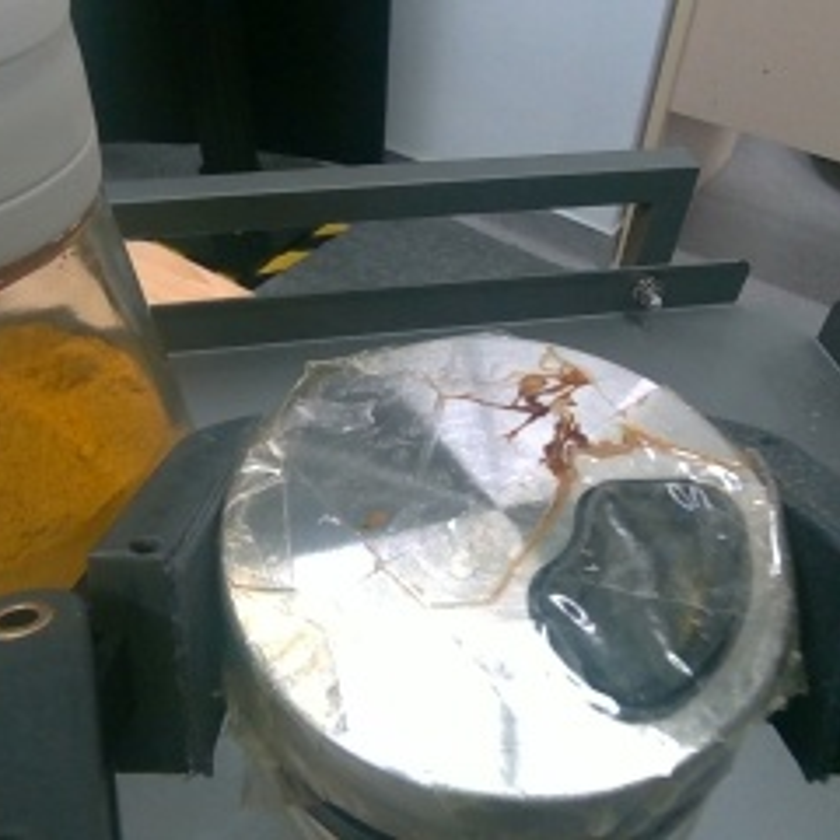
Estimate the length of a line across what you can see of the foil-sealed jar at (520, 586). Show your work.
Physical size ≈ 5.6 cm
Endpoints: (225, 586), (789, 586)
Apparent size = 789 − 225 = 564 px
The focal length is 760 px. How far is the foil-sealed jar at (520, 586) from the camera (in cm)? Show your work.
Distance from the camera = focal length × physical size / apparent size = 760 × 5.6 / 564 = 7.5 cm
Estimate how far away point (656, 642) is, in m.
0.071
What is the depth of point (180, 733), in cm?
7.6
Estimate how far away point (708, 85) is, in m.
1.452
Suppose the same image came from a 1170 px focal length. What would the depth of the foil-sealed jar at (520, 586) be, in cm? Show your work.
Distance from the camera = focal length × physical size / apparent size = 1170 × 5.6 / 564 = 11.6 cm
